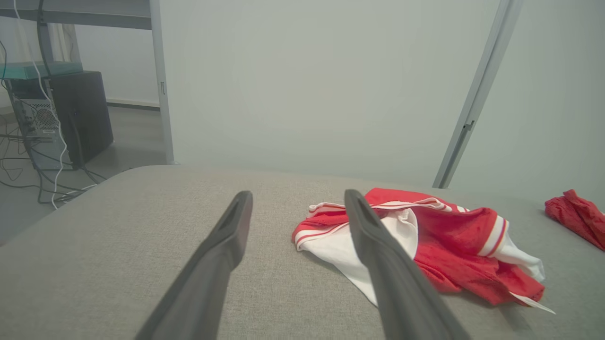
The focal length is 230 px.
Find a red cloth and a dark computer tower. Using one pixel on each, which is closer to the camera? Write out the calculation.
Red cloth: pixel (454, 230), depth: about 26.8 cm
Dark computer tower: pixel (74, 90), depth: about 111.3 cm
Comparison: 26.8 < 111.3
Answer: red cloth
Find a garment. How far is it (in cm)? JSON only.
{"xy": [463, 250], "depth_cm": 26.4}
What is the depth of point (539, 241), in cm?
36.9
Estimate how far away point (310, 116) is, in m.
0.75
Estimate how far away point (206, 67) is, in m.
0.68
